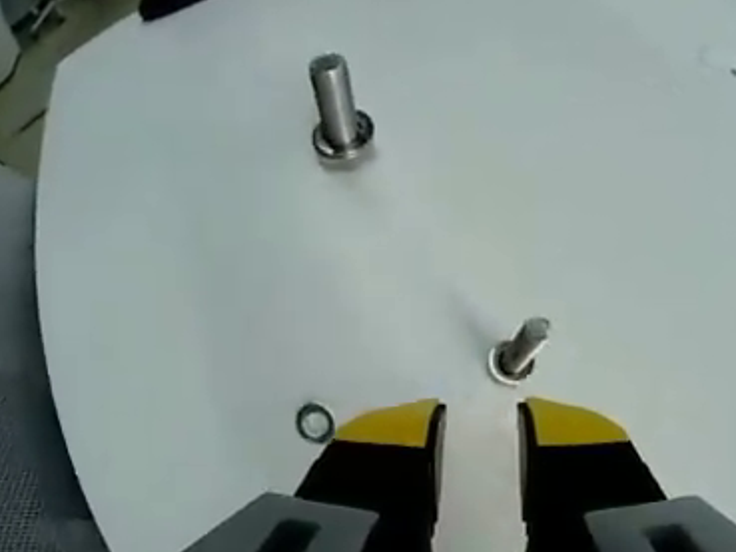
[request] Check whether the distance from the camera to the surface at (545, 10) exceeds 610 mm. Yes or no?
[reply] no
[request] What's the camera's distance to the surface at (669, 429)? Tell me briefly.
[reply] About 151 mm from the camera.
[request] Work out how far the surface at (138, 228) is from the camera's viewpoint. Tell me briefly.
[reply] 239 mm.
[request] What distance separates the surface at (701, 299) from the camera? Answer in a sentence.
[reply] It's 172 mm away.
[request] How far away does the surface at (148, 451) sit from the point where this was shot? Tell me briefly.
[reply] Roughly 182 mm.
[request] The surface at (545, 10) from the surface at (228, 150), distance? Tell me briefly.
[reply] Looks like 287 mm.
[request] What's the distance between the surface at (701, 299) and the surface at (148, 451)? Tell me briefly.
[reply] Approximately 296 mm.
